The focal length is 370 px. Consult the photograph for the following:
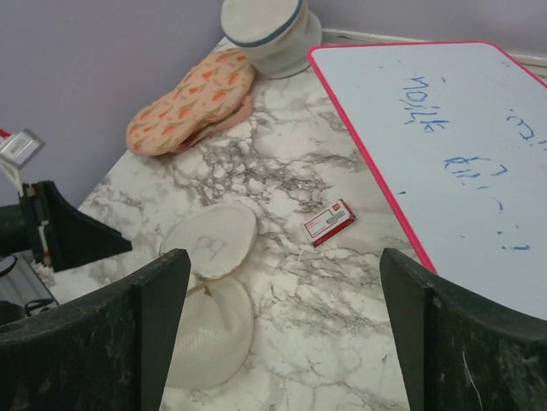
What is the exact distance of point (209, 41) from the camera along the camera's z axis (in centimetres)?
95.6

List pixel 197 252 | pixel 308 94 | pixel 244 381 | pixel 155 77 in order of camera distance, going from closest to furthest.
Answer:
pixel 244 381, pixel 197 252, pixel 308 94, pixel 155 77

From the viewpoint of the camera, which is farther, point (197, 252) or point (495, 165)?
point (197, 252)

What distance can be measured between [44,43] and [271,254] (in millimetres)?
591

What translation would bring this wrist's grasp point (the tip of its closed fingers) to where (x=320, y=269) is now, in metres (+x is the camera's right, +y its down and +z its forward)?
(0.062, 0.068, 0.357)

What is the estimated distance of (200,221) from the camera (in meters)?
0.625

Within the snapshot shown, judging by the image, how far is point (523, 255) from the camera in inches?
10.64

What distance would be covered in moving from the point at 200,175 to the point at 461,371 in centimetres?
66.8

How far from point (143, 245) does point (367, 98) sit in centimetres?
47.5

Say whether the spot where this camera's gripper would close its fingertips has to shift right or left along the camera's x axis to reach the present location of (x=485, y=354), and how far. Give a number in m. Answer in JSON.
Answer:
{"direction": "right", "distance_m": 0.034}

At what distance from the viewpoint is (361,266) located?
0.482 metres

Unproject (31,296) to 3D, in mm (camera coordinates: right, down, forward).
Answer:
(-472, 178, 752)

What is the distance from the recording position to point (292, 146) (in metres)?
0.642

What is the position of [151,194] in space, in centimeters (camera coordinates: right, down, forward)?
(-23.7, -2.1, 74.4)

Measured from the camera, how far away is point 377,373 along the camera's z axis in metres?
0.412

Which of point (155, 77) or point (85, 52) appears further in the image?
point (155, 77)

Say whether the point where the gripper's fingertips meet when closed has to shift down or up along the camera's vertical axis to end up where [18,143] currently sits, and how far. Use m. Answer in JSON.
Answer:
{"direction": "up", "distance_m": 0.085}

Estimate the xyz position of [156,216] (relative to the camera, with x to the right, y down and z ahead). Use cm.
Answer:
(-21.6, 2.0, 70.6)

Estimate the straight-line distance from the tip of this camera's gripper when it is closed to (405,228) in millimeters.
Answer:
177

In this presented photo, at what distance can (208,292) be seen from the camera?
1.697 ft

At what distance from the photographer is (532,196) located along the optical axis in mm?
316

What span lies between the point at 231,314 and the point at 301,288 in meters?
0.099

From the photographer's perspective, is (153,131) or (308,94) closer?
(308,94)

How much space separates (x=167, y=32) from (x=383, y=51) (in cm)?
57.8

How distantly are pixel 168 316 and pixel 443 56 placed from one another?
1.682 ft

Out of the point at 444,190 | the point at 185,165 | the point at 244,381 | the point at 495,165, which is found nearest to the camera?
the point at 444,190

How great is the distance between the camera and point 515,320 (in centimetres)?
7.1
